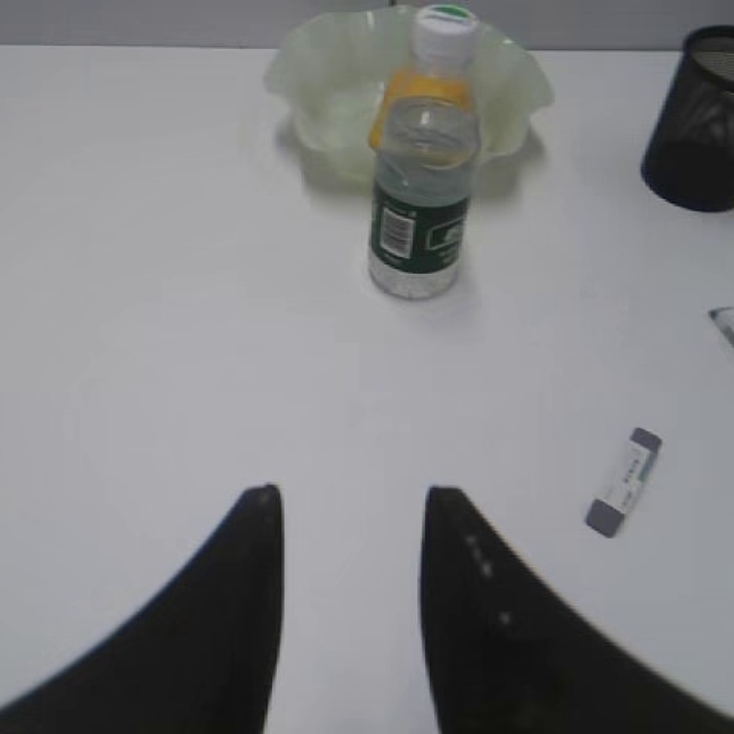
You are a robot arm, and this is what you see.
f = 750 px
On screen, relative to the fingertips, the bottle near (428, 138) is higher.
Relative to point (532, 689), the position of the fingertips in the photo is higher.
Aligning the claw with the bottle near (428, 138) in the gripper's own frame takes 4.5 cm right and 3.3 cm up.
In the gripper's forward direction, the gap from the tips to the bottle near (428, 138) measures 31.1 cm.
